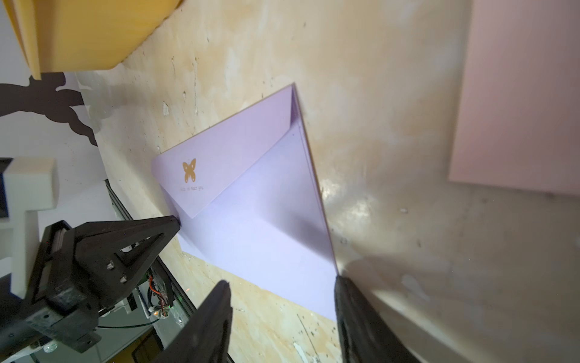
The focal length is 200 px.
Which direction, left or right in the image, do you nudge the pink envelope at [517, 93] to move it nearer the lilac envelope at [267, 226]?
=> left
Measuring the gap starting at the gripper and ending at the pink envelope at [517, 93], which direction would the ruler point, from the camera's view, right or left?
=> right
By the rule that equal-sized things look smaller with distance, which of two equal-sized objects at these positions would seem smallest, the pink envelope at [517, 93] or the lilac envelope at [267, 226]?
=> the lilac envelope
If the two objects were actually the same size, which would look bigger in the image, the pink envelope at [517, 93] or the lilac envelope at [267, 226]?
=> the pink envelope
